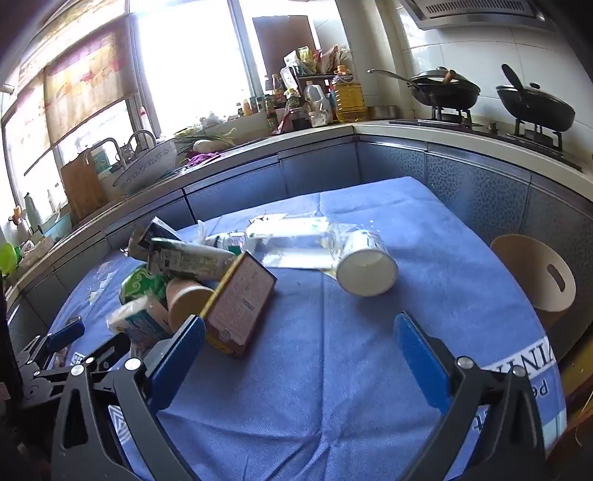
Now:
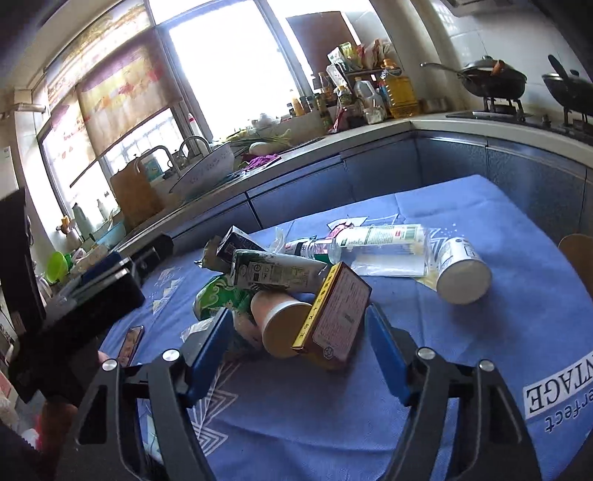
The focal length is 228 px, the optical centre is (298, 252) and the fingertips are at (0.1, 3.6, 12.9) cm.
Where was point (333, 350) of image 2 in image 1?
[230, 333]
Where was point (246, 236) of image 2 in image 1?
[165, 226]
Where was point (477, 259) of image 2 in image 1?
[379, 250]
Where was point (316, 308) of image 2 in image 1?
[216, 293]
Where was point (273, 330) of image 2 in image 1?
[175, 313]
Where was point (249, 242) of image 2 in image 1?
[167, 232]
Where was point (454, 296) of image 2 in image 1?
[357, 287]
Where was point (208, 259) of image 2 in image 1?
[132, 248]
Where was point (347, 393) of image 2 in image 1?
[246, 377]
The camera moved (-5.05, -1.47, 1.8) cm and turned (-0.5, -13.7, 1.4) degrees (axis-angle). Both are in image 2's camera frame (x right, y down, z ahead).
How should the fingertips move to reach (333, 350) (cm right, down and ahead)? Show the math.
Same point in image 1: (230, 333)
Lens distortion: too large to triangulate
Estimated depth: about 21.6 cm
Right of the camera: about 3.6 cm
Down from the camera: about 10.0 cm
From the fingertips = (right, down, depth) - fingertips = (3.6, 10.0, 21.6) - (0.1, 3.6, 12.9) = (3.5, 6.4, 8.7) cm
Would closing now pinch that exact spot? no
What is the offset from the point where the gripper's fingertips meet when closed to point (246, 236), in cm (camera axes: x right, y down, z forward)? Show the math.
Same point in image 1: (165, 226)
Lens distortion: too large to triangulate
Estimated depth: about 32.8 cm
Right of the camera: about -7.7 cm
Down from the camera: about -2.4 cm
From the fingertips = (right, down, depth) - fingertips = (-7.7, -2.4, 32.8) - (0.1, 3.6, 12.9) = (-7.8, -6.0, 19.9) cm
Would closing now pinch that exact spot? no
